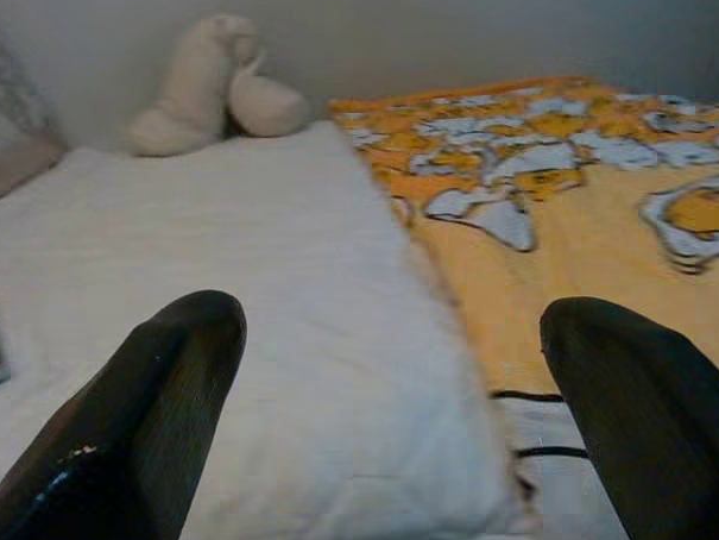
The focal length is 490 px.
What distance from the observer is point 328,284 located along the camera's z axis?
56.4 centimetres

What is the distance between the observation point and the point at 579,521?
337 mm

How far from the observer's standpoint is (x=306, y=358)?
45.4 cm

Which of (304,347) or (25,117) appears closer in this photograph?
(304,347)

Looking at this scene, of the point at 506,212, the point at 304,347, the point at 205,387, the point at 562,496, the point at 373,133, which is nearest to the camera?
the point at 205,387

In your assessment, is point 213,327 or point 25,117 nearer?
point 213,327

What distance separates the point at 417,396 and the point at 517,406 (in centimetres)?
8.0

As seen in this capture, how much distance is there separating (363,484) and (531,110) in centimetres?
106.4

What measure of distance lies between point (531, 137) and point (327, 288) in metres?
0.622

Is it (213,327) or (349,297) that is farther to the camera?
(349,297)

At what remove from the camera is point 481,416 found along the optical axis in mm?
389

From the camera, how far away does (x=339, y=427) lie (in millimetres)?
390

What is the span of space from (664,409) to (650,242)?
0.554 meters

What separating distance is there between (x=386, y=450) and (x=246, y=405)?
4.85 inches

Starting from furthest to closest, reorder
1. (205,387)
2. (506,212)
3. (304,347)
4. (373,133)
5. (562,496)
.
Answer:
(373,133) > (506,212) > (304,347) > (562,496) > (205,387)

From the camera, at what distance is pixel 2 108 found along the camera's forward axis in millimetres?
1167

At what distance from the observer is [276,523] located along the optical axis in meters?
0.352

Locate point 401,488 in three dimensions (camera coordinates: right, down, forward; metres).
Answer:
(0.031, 0.161, 0.361)

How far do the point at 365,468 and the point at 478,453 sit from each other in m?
0.086

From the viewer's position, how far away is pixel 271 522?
352 mm

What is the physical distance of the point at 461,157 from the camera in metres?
0.885

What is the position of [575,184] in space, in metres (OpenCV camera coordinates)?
(0.314, -0.123, 0.709)

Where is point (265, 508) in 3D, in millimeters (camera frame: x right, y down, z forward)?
(-68, 174, 355)
